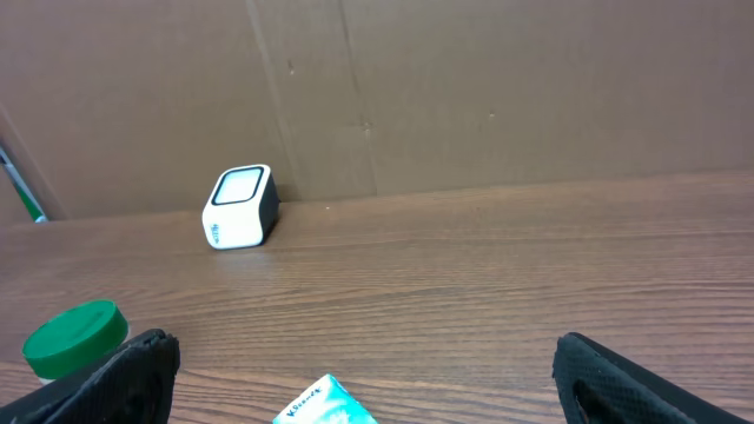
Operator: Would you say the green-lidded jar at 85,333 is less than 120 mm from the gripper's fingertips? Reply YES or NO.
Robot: NO
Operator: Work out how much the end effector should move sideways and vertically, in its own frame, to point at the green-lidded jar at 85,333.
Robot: left 229 mm, down 142 mm
